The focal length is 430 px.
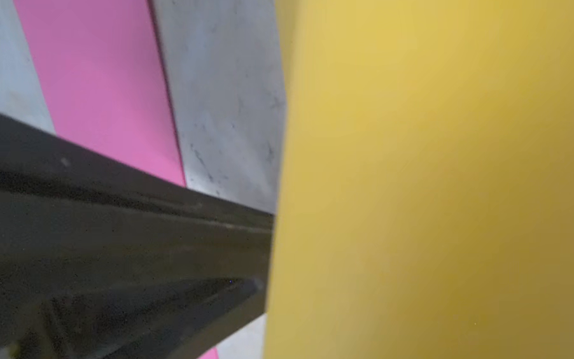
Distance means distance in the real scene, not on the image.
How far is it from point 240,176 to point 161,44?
0.053 metres

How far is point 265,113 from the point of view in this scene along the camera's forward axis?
0.127m

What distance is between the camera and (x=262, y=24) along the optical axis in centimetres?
11.8

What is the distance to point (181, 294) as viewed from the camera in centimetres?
12.1

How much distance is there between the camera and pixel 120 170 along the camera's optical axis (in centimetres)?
10.2

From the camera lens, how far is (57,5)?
0.232 m

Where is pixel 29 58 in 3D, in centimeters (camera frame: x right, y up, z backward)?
(-13.9, 6.1, -29.4)

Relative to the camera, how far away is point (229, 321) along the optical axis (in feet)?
0.385

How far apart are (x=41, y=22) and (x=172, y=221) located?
0.197 metres

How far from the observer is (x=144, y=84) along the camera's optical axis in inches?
7.16

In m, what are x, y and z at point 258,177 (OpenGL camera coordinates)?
(-0.007, 0.000, -0.137)

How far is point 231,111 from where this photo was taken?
140 millimetres

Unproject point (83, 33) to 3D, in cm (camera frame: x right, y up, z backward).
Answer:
(-8.2, 5.6, -21.7)

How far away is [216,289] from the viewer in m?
0.120
